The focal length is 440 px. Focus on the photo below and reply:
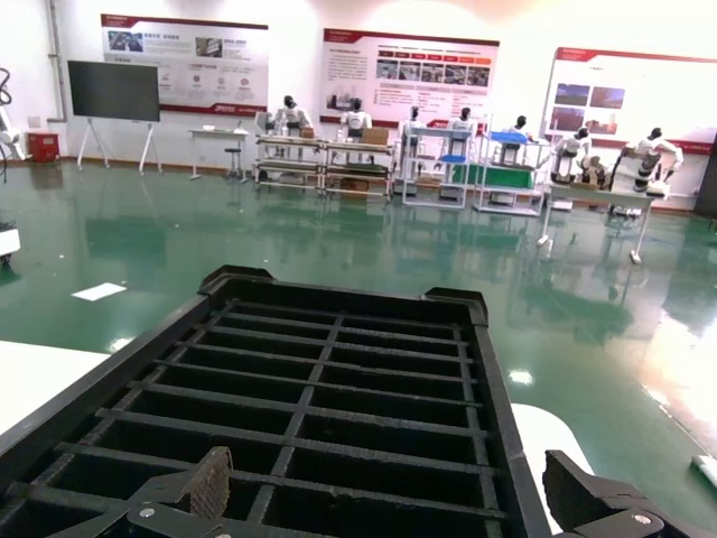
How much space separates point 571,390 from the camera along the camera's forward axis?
2.108 m

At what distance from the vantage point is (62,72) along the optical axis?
6609 mm

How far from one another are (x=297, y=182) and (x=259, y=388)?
21.440 feet

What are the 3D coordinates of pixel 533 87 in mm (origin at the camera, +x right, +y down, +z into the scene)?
(2573, -2737, 6486)

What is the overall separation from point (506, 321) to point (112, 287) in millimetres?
2490

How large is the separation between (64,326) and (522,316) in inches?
104.77

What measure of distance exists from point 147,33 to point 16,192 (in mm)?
3269

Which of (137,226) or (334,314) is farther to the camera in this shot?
(137,226)

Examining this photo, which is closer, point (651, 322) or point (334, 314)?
point (334, 314)

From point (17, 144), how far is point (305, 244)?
2158 millimetres

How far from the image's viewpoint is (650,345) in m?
2.659

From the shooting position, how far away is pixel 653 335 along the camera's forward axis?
280.7 cm

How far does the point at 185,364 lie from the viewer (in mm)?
408

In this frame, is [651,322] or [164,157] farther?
[164,157]

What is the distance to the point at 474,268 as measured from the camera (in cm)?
375.4

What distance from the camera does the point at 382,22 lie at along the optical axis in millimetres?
6440

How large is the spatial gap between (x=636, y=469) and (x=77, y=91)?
7.908 m

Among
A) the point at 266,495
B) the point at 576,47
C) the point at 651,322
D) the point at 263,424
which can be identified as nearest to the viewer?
the point at 266,495

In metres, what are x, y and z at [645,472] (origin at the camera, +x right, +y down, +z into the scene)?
(1.059, 0.745, 1.612)

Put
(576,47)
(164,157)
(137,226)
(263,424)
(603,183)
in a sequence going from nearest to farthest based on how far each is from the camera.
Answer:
(263,424)
(137,226)
(603,183)
(576,47)
(164,157)

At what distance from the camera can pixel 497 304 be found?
307.6 centimetres

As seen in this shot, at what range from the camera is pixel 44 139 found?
6.519 m

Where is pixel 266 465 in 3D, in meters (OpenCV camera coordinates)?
(-0.069, 0.142, 0.319)
